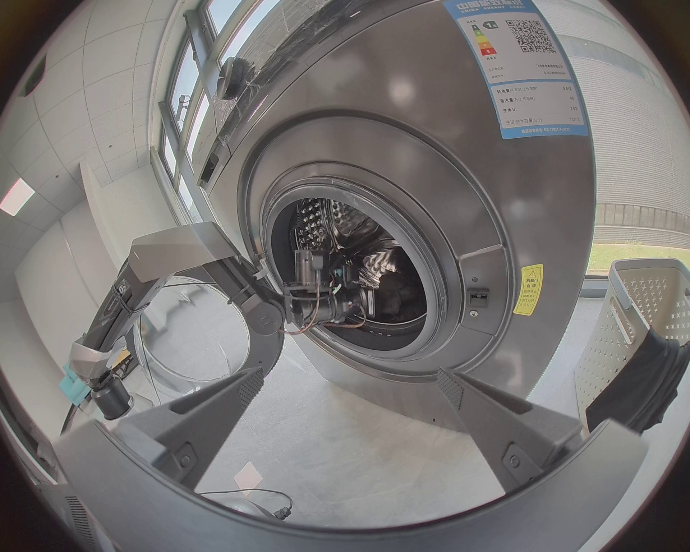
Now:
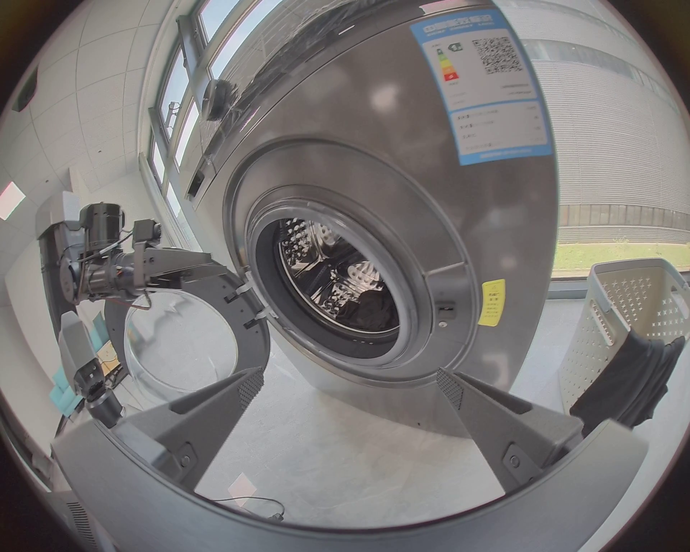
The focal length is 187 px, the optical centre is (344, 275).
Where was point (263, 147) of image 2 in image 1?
[283, 123]
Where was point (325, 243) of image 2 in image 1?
[340, 233]
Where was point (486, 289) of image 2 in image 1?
[524, 274]
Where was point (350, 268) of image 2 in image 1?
[366, 259]
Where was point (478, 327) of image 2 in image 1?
[511, 316]
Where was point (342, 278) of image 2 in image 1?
[357, 269]
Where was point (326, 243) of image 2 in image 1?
[342, 233]
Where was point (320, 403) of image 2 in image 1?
[332, 395]
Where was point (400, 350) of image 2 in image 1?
[424, 342]
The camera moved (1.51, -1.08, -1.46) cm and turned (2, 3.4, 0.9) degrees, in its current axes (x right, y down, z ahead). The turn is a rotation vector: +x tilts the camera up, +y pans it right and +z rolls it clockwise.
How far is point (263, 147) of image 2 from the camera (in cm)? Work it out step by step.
In image 1: (283, 123)
Lens distortion: too large to triangulate
Depth by eye ≈ 17.5 cm
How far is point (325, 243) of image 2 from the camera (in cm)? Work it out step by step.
In image 1: (340, 233)
Lens distortion: small
Without the rotation = (340, 233) rotated by (-2, -3.4, -0.9) degrees = (328, 240)
Shift in x = 328 - 325 = 3 px, too small to triangulate
Depth by eye ≈ 63.0 cm
